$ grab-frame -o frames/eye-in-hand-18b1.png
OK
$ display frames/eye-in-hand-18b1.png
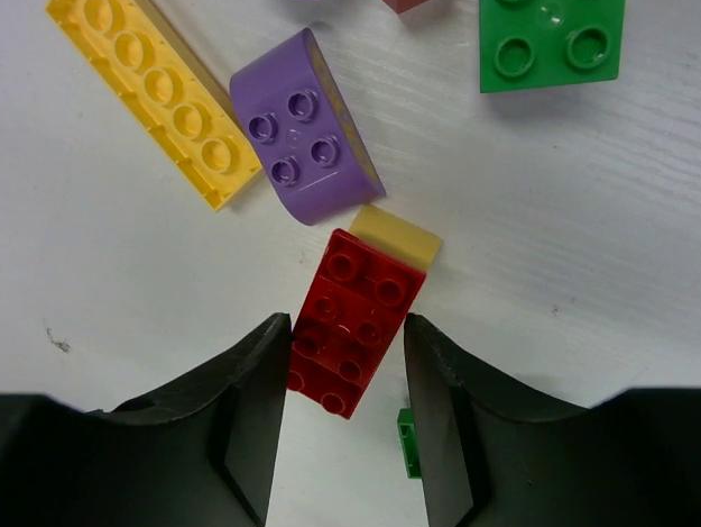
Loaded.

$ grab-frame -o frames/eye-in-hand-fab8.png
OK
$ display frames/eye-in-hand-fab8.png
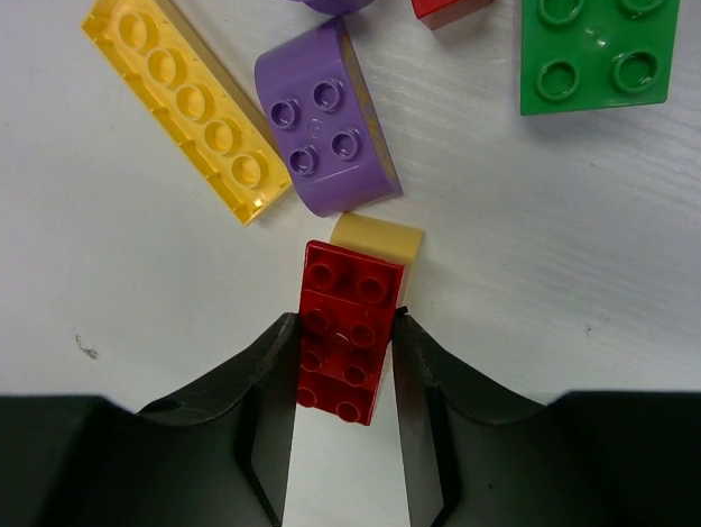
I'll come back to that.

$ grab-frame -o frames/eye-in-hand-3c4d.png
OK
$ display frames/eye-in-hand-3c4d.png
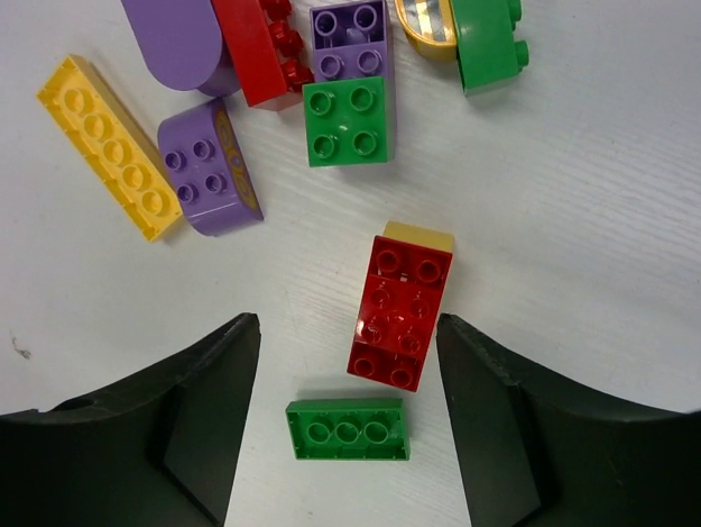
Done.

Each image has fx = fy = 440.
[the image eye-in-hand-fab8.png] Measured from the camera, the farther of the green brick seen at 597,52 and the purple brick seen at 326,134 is the purple brick.
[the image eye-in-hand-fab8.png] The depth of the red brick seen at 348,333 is 143 mm.
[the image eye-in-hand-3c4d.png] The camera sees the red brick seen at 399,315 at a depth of 182 mm.
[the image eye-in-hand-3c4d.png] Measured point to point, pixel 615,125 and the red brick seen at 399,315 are 118 mm apart.
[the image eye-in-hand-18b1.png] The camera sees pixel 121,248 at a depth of 203 mm.
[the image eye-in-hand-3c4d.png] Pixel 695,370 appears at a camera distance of 198 mm.
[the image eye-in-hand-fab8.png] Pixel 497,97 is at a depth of 141 mm.
